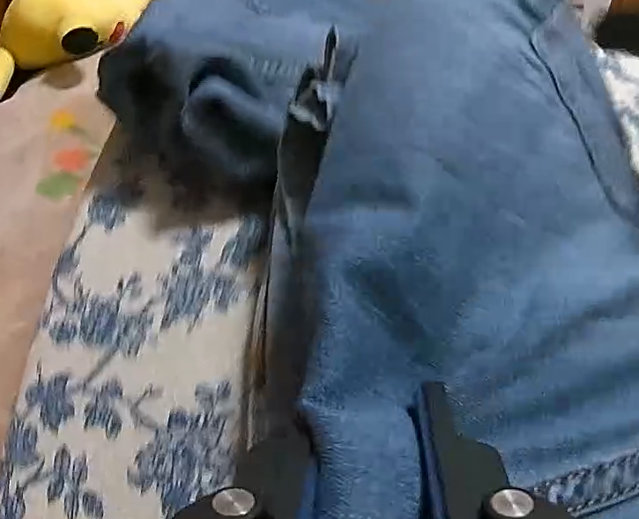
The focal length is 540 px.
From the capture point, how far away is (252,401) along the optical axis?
16.1 cm

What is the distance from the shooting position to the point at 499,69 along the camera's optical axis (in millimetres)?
169

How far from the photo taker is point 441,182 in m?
0.138

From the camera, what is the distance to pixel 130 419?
15.3cm

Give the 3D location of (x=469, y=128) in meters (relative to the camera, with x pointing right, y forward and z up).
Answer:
(0.043, 0.152, 0.038)

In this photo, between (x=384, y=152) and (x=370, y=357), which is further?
(x=384, y=152)

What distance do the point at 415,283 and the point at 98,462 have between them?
103 mm

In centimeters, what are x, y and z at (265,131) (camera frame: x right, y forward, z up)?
(-2.1, 20.8, 4.9)

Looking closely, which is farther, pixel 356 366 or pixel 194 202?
pixel 194 202

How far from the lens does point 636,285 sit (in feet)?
0.487

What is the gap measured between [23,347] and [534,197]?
448 mm

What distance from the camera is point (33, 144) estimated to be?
61.4cm

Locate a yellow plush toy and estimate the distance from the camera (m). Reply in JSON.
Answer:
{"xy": [70, 8], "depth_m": 0.736}

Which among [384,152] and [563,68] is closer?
[384,152]

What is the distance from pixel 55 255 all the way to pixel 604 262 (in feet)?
1.665

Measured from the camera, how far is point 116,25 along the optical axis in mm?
832

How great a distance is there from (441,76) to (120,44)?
13.8 centimetres

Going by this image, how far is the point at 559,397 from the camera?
0.126m
